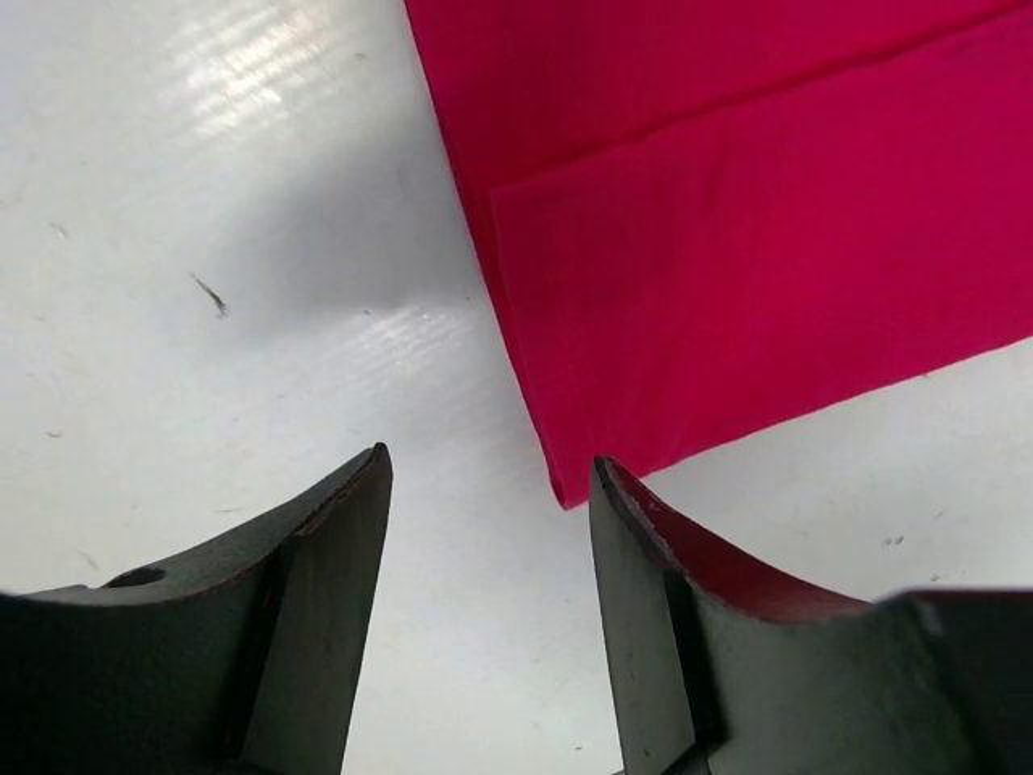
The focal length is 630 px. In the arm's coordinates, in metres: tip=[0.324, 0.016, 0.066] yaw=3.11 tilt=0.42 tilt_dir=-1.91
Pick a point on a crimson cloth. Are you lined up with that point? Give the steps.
Crimson cloth: at (748, 210)
Going straight down, the gripper lands at: (472, 362)
Error right in the image ≈ 0.083 m
Error up in the image ≈ 0.047 m
Image right, in the arm's axes = (cos(yaw), sin(yaw)) = (cos(3.11), sin(3.11)) = (-1.000, 0.032)
Image up, in the arm's axes = (-sin(yaw), cos(yaw)) = (-0.032, -1.000)
Move = error right * image right + error up * image up = 0.083 * (-1.000, 0.032) + 0.047 * (-0.032, -1.000) = (-0.085, -0.044) m
Goal = tip + move = (0.324, 0.016) + (-0.085, -0.044) = (0.239, -0.028) m
Length of the move = sqrt((-0.085)^2 + (-0.044)^2) = 0.096 m
Lined up (within 0.02 m)? 0.096 >= 0.02, so no
